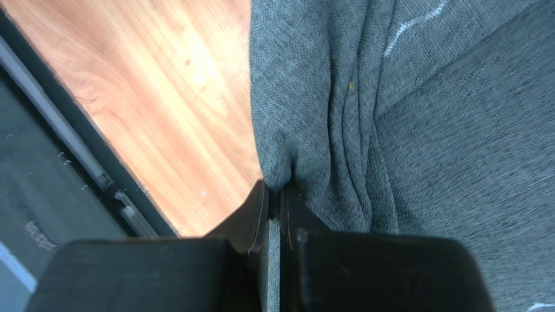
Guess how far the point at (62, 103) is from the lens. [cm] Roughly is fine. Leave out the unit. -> 19
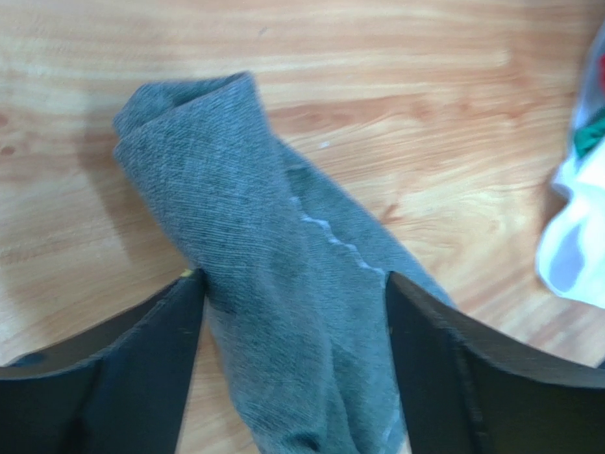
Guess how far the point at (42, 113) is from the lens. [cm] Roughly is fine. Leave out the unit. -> 16
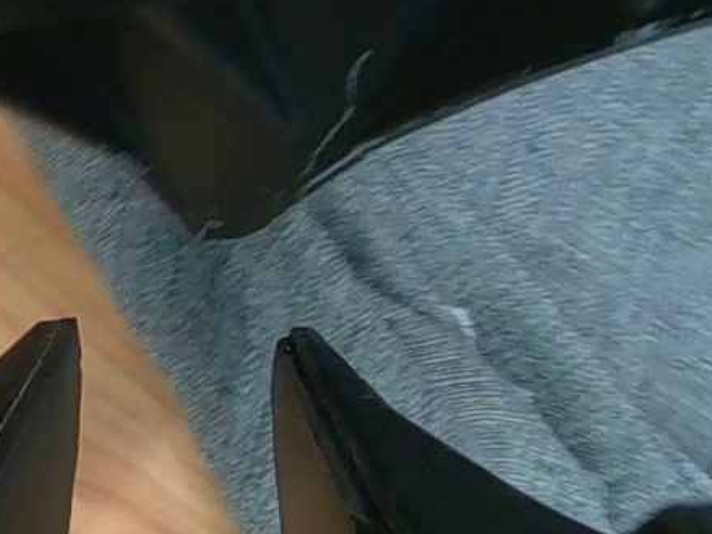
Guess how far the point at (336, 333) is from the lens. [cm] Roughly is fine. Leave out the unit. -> 20
